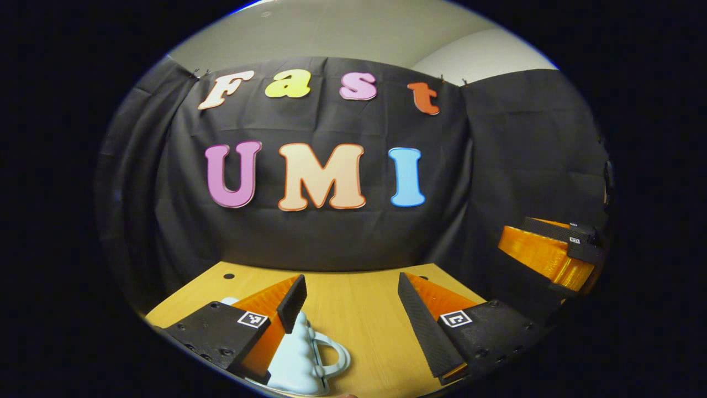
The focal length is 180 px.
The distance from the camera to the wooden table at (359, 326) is 38.3 centimeters.
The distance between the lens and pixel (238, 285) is 51.6 centimeters.
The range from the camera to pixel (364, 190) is 72.1 centimeters.
